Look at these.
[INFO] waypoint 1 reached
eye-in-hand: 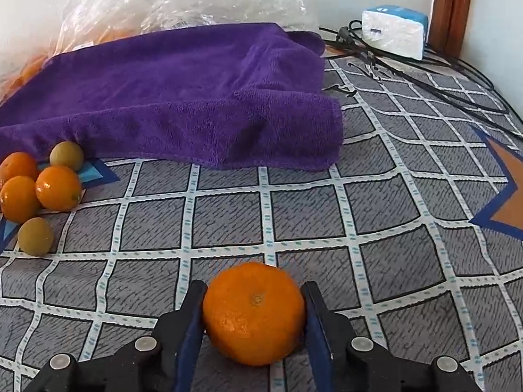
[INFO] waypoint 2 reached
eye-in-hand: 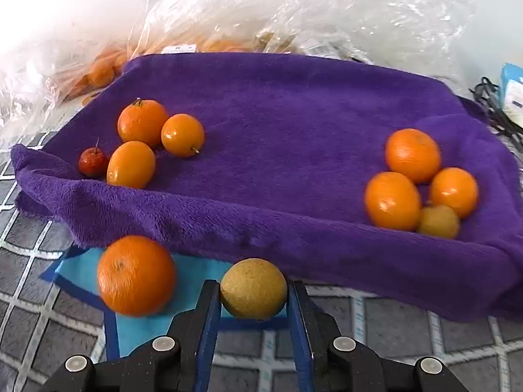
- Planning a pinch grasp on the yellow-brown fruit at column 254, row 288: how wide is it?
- 2.6cm
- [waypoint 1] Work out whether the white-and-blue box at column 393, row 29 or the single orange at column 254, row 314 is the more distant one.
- the white-and-blue box
